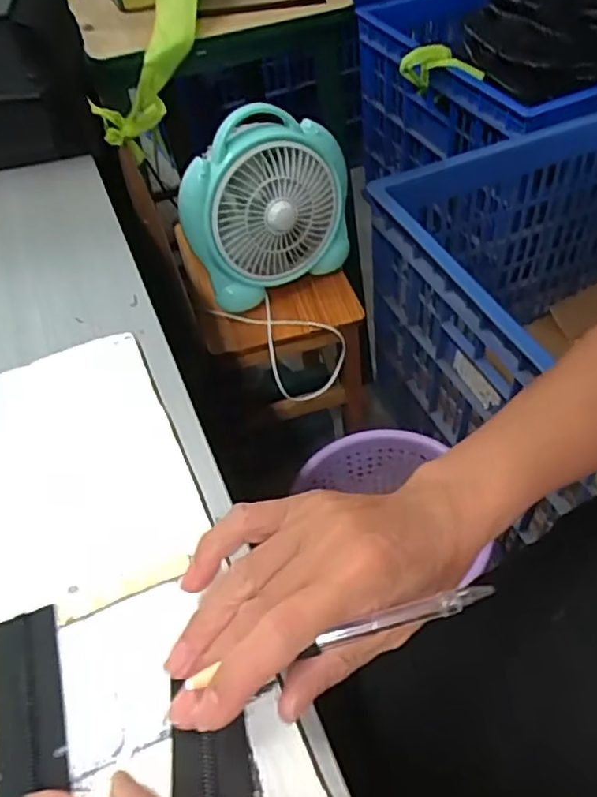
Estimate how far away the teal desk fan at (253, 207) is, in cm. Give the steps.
Endpoints: (250, 103), (250, 310)
Actual size ≈ 28.2 cm
Apparent size = 310 − 103 = 207 px
Focal length ≈ 620 px
Distance from the camera = focal length × actual size ÷ apparent size = 620 × 28.2 ÷ 207 = 84.5 cm
